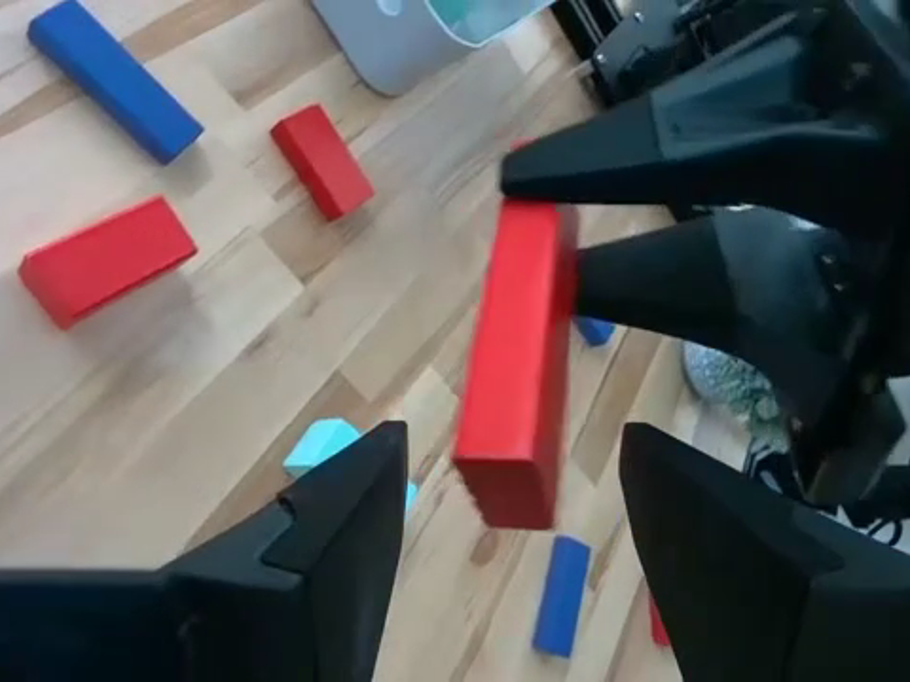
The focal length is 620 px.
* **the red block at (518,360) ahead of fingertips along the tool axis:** 0.5 inches
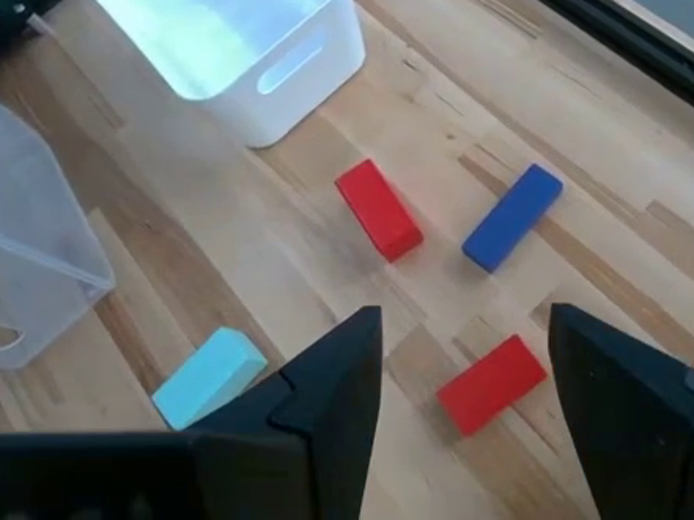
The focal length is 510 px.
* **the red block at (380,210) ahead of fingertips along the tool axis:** 8.7 inches
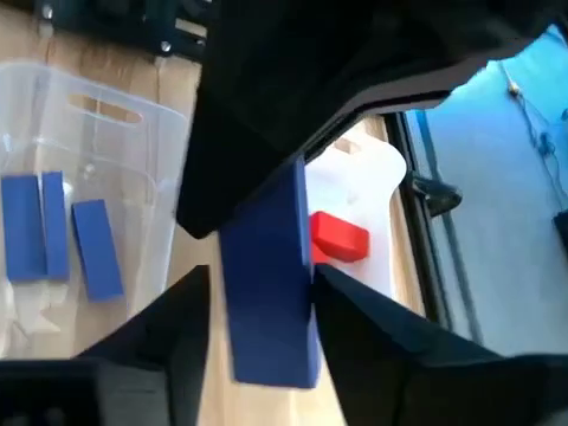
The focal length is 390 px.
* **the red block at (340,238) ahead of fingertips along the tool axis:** 9.5 inches
